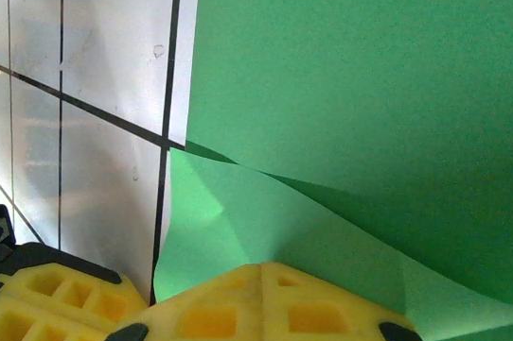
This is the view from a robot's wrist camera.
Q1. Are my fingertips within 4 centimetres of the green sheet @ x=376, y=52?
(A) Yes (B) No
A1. B

